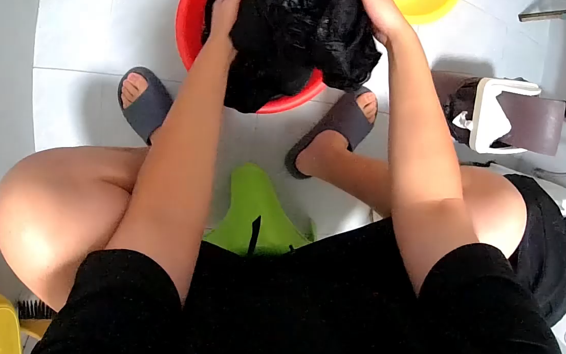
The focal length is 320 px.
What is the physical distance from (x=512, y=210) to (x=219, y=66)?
485 mm

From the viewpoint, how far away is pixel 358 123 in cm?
76.5

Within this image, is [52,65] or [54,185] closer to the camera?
[54,185]

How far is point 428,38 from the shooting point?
0.780m

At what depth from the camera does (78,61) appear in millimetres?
604

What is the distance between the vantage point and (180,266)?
1.019ft

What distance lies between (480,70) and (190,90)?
2.966ft

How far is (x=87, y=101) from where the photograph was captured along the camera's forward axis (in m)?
0.649

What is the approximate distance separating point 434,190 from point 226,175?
1.744ft

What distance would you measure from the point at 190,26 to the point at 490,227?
0.623 m

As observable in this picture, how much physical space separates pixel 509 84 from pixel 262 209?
0.656m

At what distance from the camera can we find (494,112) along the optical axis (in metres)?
0.617

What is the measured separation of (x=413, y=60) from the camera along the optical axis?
0.394 m

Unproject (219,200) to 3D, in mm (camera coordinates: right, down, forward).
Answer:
(-143, 55, 710)

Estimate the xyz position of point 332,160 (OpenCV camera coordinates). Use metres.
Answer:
(0.110, -0.037, 0.705)

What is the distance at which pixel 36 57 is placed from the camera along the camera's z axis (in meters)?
0.568

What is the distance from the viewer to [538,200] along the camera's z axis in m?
0.584

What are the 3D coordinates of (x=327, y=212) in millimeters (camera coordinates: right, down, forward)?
(139, 111, 974)

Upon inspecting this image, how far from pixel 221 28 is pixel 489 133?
63.3 cm

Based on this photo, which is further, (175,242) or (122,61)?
(122,61)
